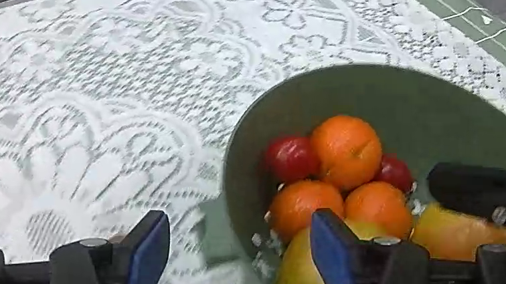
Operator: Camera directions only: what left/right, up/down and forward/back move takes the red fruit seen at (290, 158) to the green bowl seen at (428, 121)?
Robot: right 9.6 centimeters / up 1.8 centimeters / forward 3.5 centimeters
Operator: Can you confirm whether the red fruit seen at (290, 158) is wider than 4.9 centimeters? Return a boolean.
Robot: false
